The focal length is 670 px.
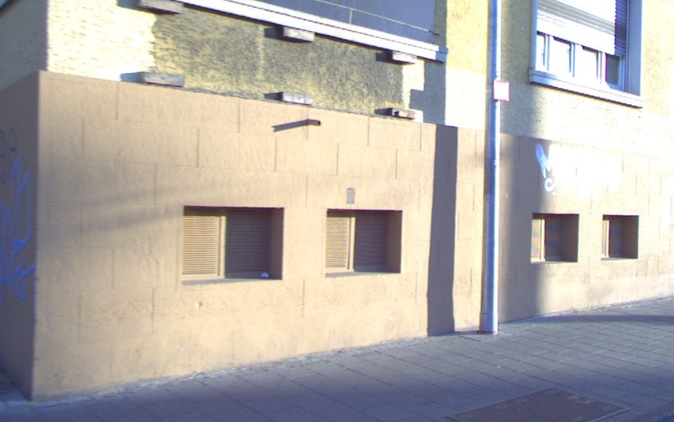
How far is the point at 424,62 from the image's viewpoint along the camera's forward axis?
699 cm

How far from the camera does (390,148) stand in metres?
6.63

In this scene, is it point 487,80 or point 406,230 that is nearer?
point 406,230

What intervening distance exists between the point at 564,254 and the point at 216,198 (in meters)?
5.30

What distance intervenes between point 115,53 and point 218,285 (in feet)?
6.18

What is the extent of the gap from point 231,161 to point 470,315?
3354 millimetres

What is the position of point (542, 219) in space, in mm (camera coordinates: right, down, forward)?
(2644, 103, 8594)

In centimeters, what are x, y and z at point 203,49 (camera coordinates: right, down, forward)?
(-106, -124, 539)

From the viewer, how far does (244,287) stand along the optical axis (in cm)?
564

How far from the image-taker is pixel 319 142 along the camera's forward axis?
20.0 feet

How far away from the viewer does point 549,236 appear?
870 centimetres

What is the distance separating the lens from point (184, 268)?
554 centimetres

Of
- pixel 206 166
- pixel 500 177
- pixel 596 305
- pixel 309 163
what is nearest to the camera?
pixel 206 166

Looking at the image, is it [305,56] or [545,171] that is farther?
[545,171]

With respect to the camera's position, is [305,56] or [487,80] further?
[487,80]

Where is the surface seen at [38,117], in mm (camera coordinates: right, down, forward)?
(-2046, -616, 4673)

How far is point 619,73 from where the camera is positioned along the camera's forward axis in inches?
394

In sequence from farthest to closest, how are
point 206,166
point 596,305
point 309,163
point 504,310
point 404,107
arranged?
point 596,305 → point 504,310 → point 404,107 → point 309,163 → point 206,166

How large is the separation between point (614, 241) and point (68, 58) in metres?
7.83

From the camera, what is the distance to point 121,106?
4940 mm

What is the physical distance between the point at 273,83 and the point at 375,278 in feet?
6.72

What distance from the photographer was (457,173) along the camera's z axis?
23.8ft

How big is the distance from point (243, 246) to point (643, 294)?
6.67 meters
